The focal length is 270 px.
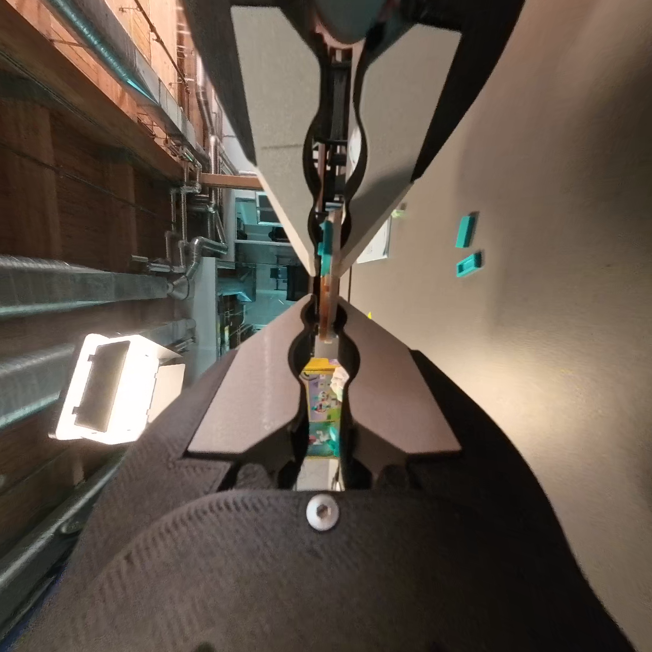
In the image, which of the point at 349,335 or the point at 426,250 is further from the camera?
the point at 426,250

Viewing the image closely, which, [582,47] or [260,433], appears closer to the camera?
[260,433]

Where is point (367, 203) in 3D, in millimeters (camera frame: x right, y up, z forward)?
(17, 50, 113)

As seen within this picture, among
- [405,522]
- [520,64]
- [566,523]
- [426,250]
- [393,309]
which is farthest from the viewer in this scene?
[393,309]

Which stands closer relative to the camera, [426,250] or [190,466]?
[190,466]

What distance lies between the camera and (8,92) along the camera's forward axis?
2.348 m

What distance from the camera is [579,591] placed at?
4.5 cm

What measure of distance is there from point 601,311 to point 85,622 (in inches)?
5.12

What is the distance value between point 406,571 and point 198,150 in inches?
228.31

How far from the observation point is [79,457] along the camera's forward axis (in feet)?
9.744

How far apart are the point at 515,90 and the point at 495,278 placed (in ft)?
0.259

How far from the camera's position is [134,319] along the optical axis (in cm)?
398.7

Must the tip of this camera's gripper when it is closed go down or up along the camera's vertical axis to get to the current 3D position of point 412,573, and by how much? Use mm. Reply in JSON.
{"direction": "down", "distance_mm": 54}

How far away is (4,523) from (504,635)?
4.105 m

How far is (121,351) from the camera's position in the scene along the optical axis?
55.8 centimetres

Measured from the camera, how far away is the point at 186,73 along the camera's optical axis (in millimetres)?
4954

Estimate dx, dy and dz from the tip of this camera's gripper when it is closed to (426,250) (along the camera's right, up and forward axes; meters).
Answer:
(0.073, 0.040, 0.047)

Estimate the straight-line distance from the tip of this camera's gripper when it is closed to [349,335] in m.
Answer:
0.053

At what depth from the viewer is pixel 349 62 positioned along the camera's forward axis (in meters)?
1.734

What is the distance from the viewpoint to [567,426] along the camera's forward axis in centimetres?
8.8

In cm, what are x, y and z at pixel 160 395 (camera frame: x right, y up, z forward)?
(-47.8, -20.1, 79.0)

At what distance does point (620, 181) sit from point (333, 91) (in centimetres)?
231.6

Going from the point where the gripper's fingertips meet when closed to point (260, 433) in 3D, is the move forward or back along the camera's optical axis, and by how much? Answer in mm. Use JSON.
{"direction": "back", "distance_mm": 84}

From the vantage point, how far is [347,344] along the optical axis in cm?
10.3

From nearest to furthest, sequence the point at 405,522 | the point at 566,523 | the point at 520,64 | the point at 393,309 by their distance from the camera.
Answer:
the point at 405,522, the point at 566,523, the point at 520,64, the point at 393,309

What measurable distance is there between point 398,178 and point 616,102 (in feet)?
0.203

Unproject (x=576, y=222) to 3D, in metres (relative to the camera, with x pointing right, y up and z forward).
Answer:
(0.081, 0.033, 0.088)
